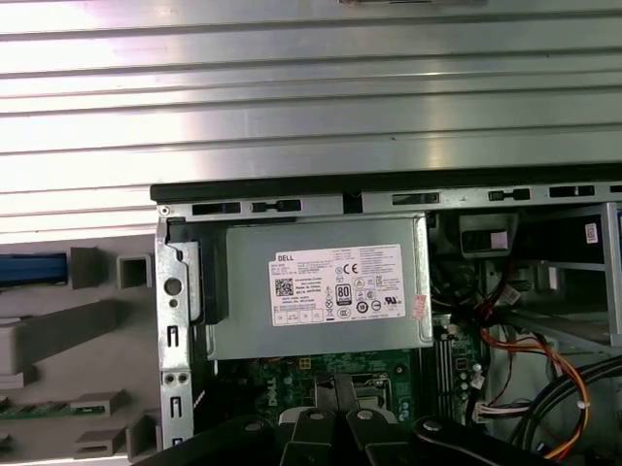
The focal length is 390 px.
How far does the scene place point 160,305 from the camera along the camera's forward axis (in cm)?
20.5

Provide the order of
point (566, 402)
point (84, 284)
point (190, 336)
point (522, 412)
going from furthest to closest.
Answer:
point (566, 402)
point (84, 284)
point (522, 412)
point (190, 336)

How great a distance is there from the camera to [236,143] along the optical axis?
384 millimetres

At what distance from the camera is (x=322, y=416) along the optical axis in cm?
11.3

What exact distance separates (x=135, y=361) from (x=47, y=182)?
198 mm

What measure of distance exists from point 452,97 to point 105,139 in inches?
13.88

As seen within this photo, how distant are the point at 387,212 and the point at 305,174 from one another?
18.0 centimetres

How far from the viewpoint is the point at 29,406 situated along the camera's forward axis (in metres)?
0.356

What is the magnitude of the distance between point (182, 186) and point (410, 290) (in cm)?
14.2

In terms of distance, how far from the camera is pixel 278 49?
1.272 feet

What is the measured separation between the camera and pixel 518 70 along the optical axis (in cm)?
39.3

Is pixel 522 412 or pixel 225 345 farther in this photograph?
pixel 522 412

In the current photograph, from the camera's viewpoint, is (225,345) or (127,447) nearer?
(225,345)

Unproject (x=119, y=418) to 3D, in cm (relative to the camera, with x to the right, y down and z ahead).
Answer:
(-18.4, 17.3, 36.3)

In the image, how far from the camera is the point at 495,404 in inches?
13.92

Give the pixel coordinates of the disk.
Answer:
(34, 271)

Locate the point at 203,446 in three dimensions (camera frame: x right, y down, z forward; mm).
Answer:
(-26, 49, 90)

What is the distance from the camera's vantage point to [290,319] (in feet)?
0.726
